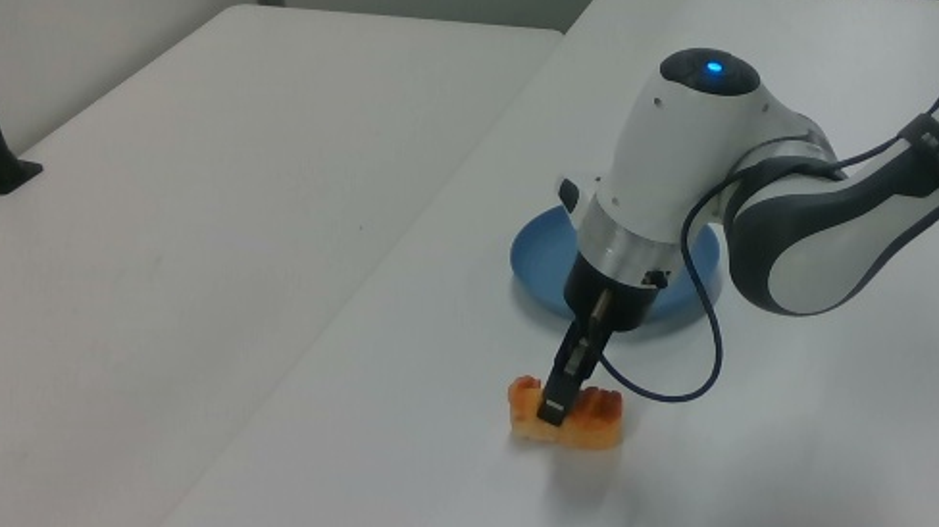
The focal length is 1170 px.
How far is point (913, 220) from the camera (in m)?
0.80
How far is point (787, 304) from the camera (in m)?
0.82
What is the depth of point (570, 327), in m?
0.98
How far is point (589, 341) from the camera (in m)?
0.95
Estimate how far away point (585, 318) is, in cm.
94.5
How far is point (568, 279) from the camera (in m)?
0.96
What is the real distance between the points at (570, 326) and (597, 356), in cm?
3.4
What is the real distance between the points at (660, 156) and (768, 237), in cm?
10.0
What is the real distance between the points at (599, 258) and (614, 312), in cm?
5.2
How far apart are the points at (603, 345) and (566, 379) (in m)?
0.05
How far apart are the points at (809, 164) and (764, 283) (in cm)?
9.6
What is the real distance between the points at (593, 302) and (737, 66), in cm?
21.8
